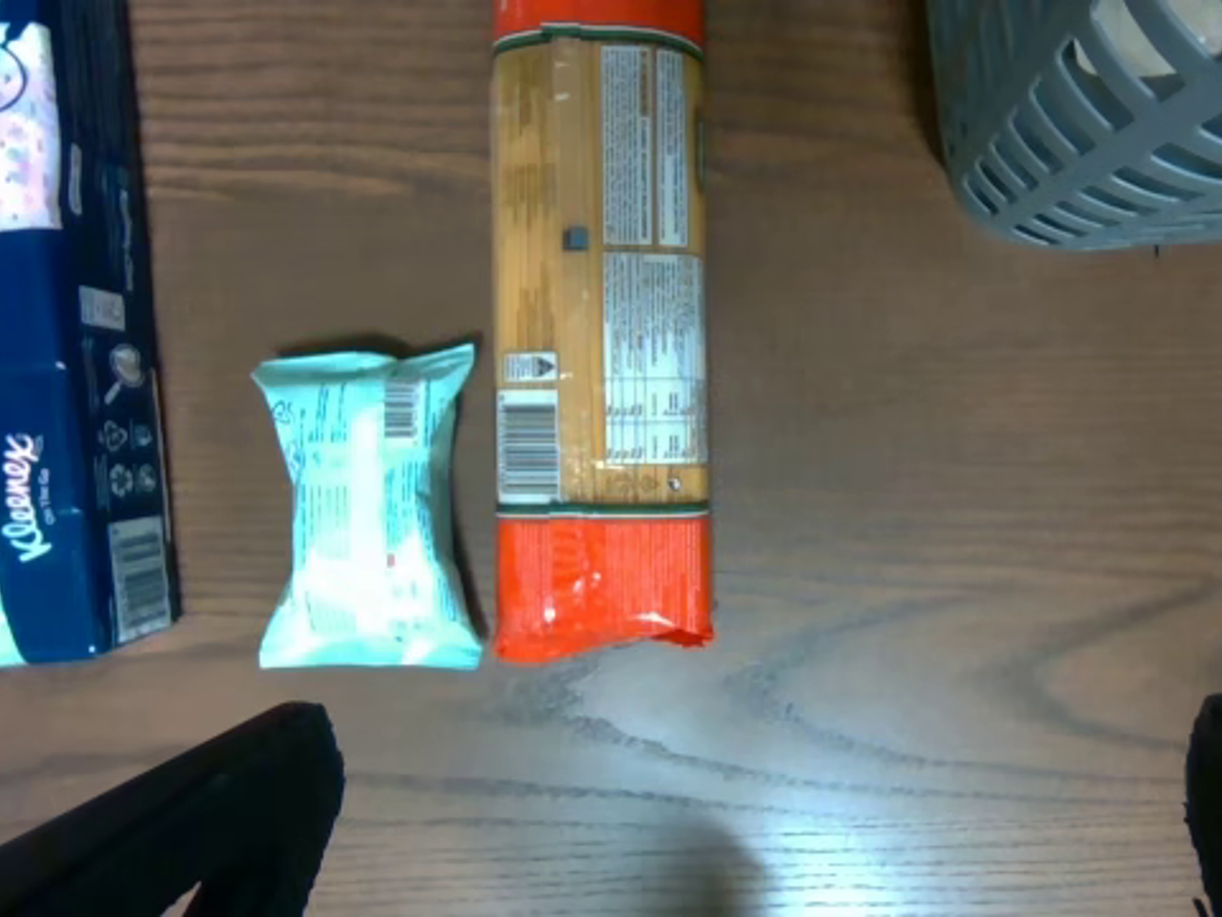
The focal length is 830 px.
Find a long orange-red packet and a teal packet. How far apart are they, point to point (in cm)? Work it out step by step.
Long orange-red packet: pixel (596, 85), depth ≈ 30.7 cm
Teal packet: pixel (362, 406), depth ≈ 31.3 cm
Offset in the image plane ≈ 14.9 cm
Depth offset = 31.3 − 30.7 = 0.6 cm
Total distance = √(offset in the image plane² + depth offset²) = √(14.9² + 0.6²) = 14.9 cm
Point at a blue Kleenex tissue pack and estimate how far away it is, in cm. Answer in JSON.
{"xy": [42, 546], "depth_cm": 29.1}
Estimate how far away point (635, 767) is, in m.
0.352
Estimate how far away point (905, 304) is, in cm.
35.0
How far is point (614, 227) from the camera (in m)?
0.311
